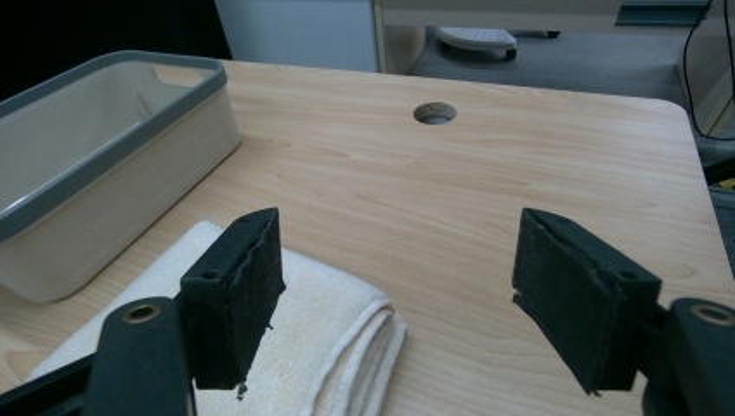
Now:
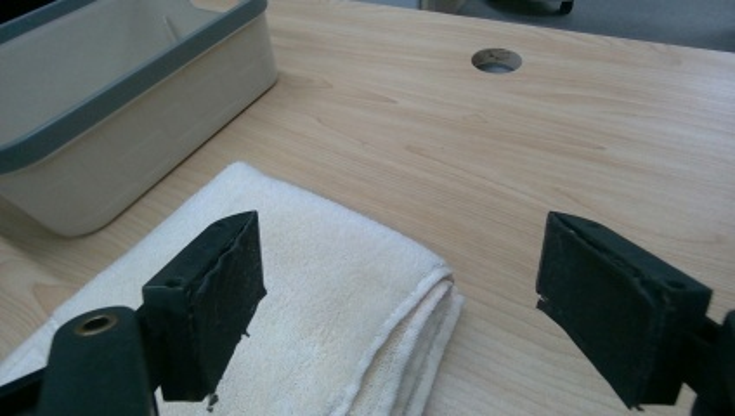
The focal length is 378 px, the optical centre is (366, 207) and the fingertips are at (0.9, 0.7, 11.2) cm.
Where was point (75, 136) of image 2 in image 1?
[53, 208]
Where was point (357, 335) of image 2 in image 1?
[310, 364]
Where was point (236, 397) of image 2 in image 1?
out of view
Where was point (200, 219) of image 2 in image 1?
[169, 273]
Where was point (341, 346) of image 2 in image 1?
[296, 376]
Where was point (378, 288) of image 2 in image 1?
[327, 321]
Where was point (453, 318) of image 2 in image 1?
[397, 343]
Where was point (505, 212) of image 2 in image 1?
[444, 246]
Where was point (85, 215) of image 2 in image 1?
[60, 281]
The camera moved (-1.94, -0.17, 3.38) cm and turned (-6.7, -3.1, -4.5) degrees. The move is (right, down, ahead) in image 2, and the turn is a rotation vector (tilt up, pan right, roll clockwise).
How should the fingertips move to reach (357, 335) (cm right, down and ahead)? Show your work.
Match in image 1: (310, 364)
Lens distortion: small
With the camera's turn undone = (310, 364) rotated by (6.7, 3.1, 4.5) degrees = (323, 310)
Parallax in x = 323 - 357 = -34 px
Pixels from centre = 323 - 366 = -43 px
Depth = (focal length * move right - pixels from centre * move ahead) / parallax = (378 * (-1.94) - (-43) * 3.38) / (-34) = (-733.32 - (-145.34)) / (-34) = -587.98 / (-34) = 17.3 cm
Right of the camera = (x - centre x) * depth / focal length = (357 - 366) * 17.3 / 378 = -0.4 cm
Down from the camera = (y - centre y) * depth / focal length = (335 - 207) * 17.3 / 378 = 5.9 cm
From the fingertips = (right, down, depth) - fingertips = (-0.4, 5.9, 17.3) - (0.9, 0.7, 11.2) = (-1.3, 5.2, 6.1) cm
Between the fingers? no
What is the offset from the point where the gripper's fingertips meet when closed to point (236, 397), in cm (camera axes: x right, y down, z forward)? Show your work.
Match in image 1: out of view, so can't triangulate
Estimated depth ≈ 16.0 cm
Right of the camera = (x - centre x) * depth / focal length = (236 - 366) * 16.0 / 378 = -5.5 cm
Down from the camera = (y - centre y) * depth / focal length = (397 - 207) * 16.0 / 378 = 8.0 cm
From the fingertips = (right, down, depth) - fingertips = (-5.5, 8.0, 16.0) - (0.9, 0.7, 11.2) = (-6.4, 7.3, 4.8) cm
Between the fingers? no
